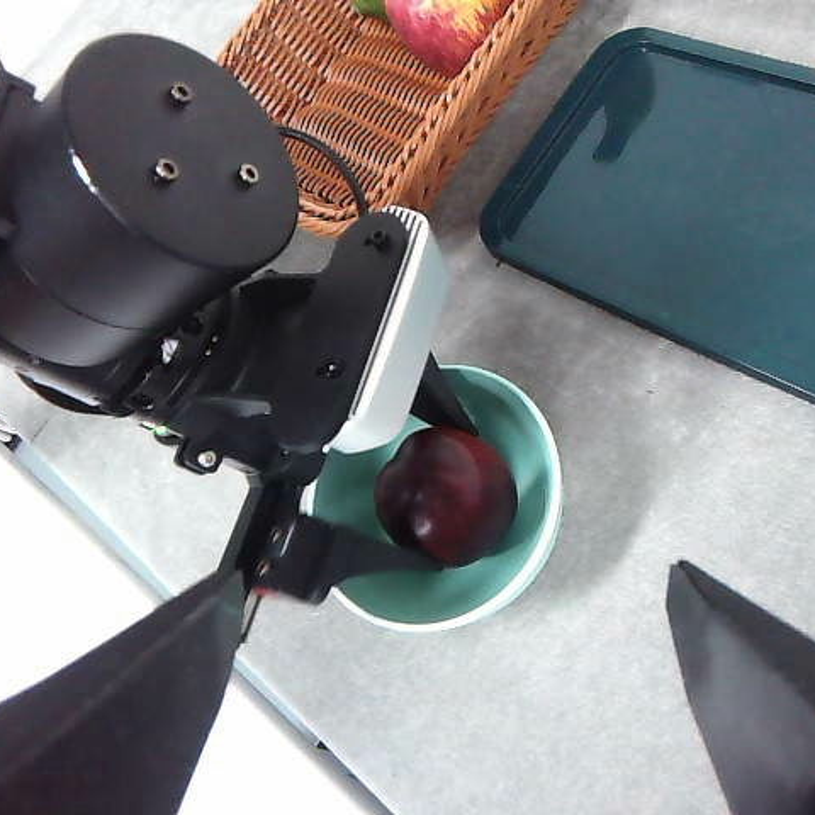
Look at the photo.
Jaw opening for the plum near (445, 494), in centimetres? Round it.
Maybe 6cm.
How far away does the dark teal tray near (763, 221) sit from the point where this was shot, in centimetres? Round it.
Maybe 38cm.
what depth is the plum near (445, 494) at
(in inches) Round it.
The plum near (445, 494) sits about 12in away.
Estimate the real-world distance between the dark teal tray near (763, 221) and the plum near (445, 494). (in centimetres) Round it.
Around 21cm.
